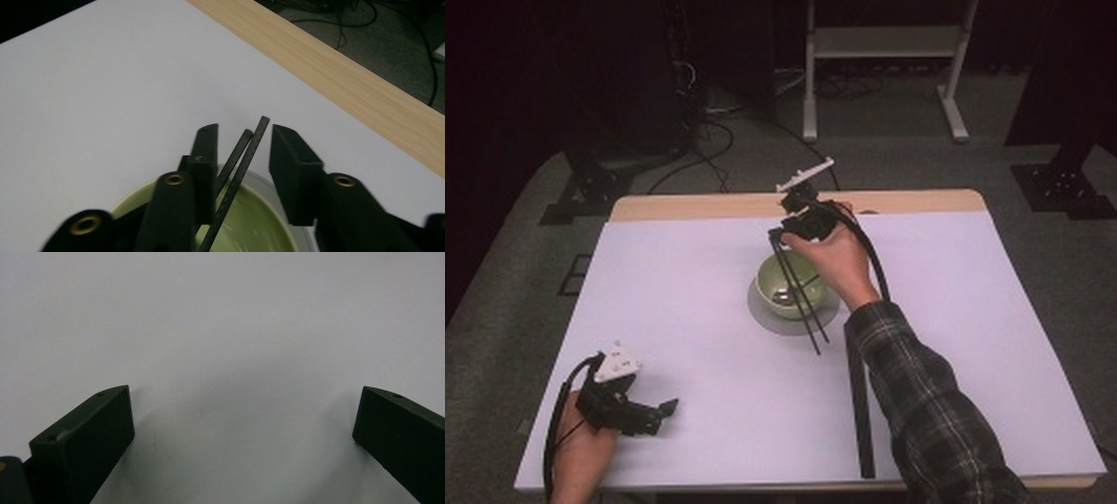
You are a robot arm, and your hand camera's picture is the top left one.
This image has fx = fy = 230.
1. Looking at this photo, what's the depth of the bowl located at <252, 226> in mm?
157
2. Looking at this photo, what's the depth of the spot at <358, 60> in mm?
1165
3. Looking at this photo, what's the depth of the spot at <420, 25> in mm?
1285
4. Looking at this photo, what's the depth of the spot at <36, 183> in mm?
214
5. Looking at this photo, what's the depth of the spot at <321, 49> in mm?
322
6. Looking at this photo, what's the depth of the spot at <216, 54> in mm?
292
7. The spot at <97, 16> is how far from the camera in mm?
333
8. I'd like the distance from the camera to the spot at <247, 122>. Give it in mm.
244
